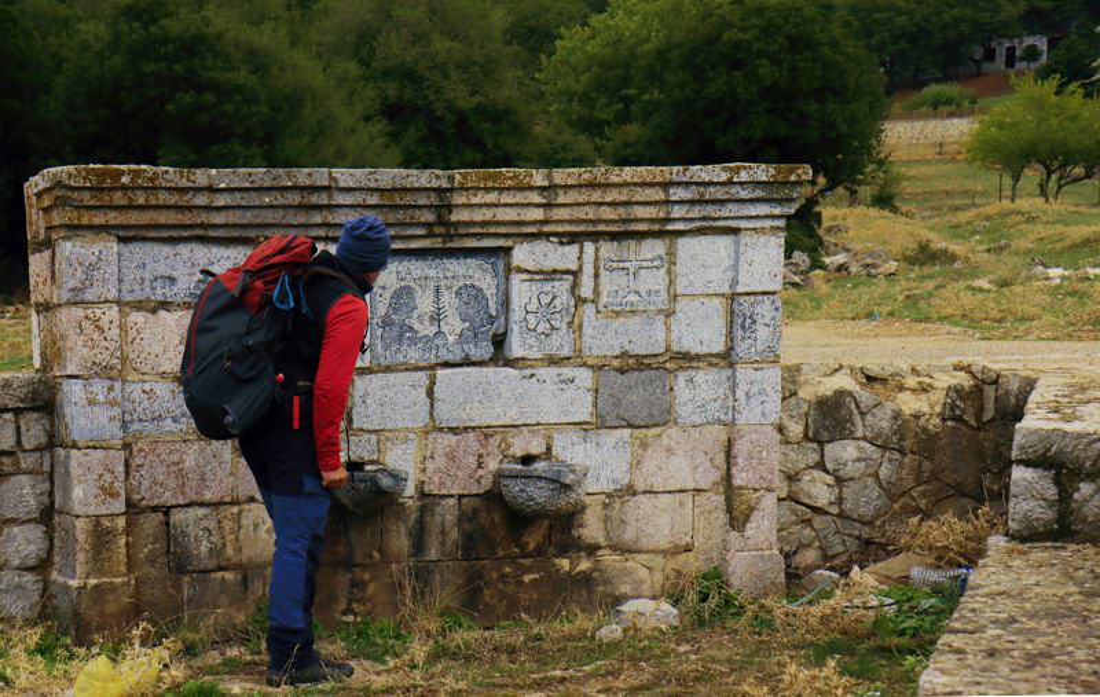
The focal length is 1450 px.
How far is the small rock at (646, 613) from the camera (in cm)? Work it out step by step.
Endpoints: (613, 613), (679, 613)
Actual size ≈ 29.9 cm
Size in pixels = 679 - 613 = 66 px
Depth = focal length × actual size / size in pixels = 1450 × 29.9 / 66 = 656.9 cm
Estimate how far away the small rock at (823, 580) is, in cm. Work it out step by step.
Endpoints: (800, 583), (840, 578)
Actual size ≈ 20.1 cm
Size in pixels = √((840 - 800)² + (583 - 578)²) = 40 px
Depth = focal length × actual size / size in pixels = 1450 × 20.1 / 40 = 728.6 cm
